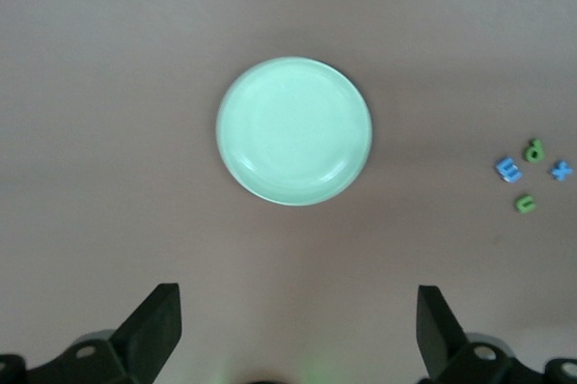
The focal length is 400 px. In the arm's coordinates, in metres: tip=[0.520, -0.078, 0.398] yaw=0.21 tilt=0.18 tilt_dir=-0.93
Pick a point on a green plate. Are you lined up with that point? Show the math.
Green plate: pixel (294, 130)
Going straight down, the gripper lands at: (293, 128)
Gap right in the picture ≈ 0.001 m
Gap up in the picture ≈ -0.001 m
Picture right, in the arm's axes = (cos(yaw), sin(yaw)) = (cos(0.21), sin(0.21)) = (0.978, 0.208)
Picture up, in the arm's axes = (-sin(yaw), cos(yaw)) = (-0.208, 0.978)
Move = gap right × picture right + gap up × picture up = 0.001 × (0.978, 0.208) + (-0.001) × (-0.208, 0.978) = (0.001, -0.001) m
Goal = tip + move = (0.520, -0.078) + (0.001, -0.001) = (0.521, -0.079) m
Distance to move = √(0.001² + (-0.001)²) = 0.001 m
Lined up (within 0.02 m)? 0.001 < 0.02, so yes
